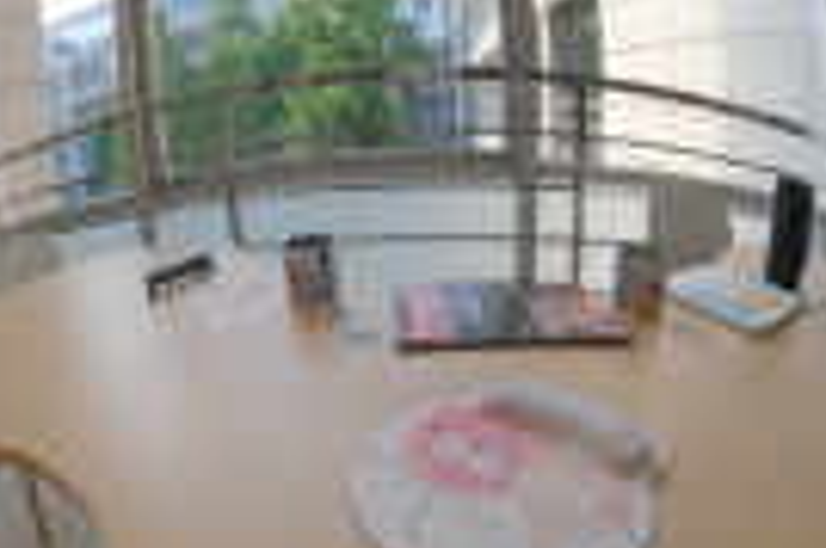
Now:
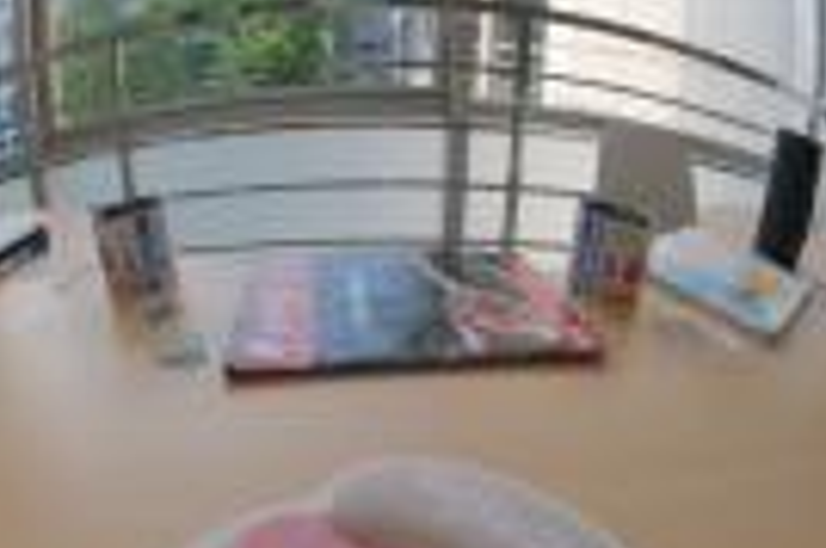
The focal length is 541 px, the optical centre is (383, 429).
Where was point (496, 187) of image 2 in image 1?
[562, 240]
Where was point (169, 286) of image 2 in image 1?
[339, 298]
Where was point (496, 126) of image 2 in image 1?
[560, 185]
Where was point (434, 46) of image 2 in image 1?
[502, 114]
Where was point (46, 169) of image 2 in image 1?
[155, 212]
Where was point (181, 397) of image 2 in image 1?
[370, 358]
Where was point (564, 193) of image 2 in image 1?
[621, 244]
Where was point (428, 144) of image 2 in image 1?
[501, 203]
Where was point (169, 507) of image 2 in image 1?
[379, 407]
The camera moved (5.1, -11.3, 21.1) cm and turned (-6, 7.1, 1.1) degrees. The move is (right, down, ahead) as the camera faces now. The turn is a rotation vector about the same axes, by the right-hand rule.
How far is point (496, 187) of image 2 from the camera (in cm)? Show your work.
Match in image 1: (562, 240)
Lens distortion: too large to triangulate
Depth: about 166.8 cm
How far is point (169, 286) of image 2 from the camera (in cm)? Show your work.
Match in image 1: (339, 298)
Lens distortion: too large to triangulate
Depth: about 47.7 cm
